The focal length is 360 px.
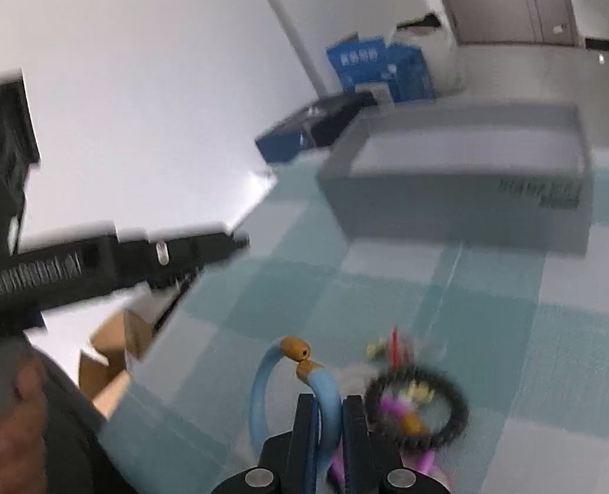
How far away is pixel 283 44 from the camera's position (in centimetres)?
117.9

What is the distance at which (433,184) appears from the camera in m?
0.206

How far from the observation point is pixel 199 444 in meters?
0.206

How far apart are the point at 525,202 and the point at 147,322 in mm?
999

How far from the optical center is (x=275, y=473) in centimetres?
7.3

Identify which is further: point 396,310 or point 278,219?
point 278,219

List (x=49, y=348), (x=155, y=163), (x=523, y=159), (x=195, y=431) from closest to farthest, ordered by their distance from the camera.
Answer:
1. (x=195, y=431)
2. (x=523, y=159)
3. (x=49, y=348)
4. (x=155, y=163)

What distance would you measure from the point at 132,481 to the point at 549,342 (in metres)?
0.290

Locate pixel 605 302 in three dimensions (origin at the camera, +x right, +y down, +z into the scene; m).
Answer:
(0.168, 0.023, 0.151)

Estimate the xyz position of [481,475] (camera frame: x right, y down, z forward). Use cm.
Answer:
(7.9, 10.0, 12.5)

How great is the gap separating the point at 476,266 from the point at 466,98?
143.6 cm

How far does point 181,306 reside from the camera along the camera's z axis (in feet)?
1.064

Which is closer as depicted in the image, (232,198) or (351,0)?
(232,198)

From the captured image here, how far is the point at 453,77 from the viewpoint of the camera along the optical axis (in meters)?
1.382

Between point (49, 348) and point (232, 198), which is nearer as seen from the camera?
point (49, 348)

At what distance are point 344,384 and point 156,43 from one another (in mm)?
1068

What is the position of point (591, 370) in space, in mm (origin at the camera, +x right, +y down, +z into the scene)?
(143, 55, 131)

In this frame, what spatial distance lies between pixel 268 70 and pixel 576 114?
1.140 meters

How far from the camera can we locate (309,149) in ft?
3.319

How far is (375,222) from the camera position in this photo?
0.257m

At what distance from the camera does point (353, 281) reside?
0.251 m

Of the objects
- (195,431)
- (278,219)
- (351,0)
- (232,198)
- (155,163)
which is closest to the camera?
(195,431)

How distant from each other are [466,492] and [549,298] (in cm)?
11.7
